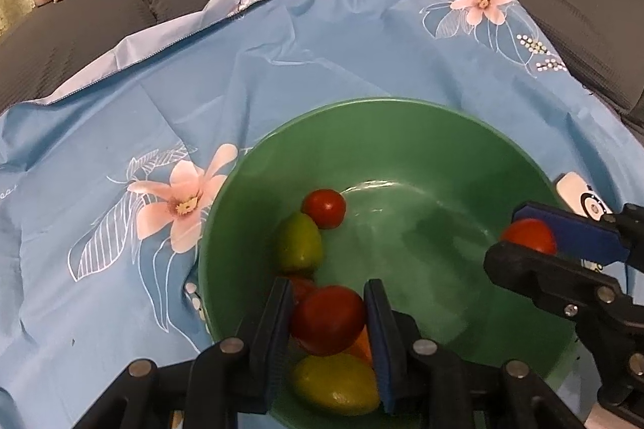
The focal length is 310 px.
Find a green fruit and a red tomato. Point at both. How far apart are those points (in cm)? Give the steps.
Green fruit: at (300, 243), depth: about 19.5 cm
Red tomato: at (326, 207), depth: about 21.5 cm
Offset in the image plane: about 2.8 cm
Depth offset = 21.5 - 19.5 = 2.0 cm
Distance = sqrt(offset in the image plane^2 + depth offset^2) = sqrt(2.8^2 + 2.0^2) = 3.4 cm
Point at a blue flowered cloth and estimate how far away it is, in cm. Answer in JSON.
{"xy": [80, 284], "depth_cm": 18.6}
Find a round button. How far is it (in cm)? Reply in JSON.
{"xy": [583, 196], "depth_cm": 23.1}
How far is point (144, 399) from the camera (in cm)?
5.1
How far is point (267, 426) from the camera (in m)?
0.140
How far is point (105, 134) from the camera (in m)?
0.302
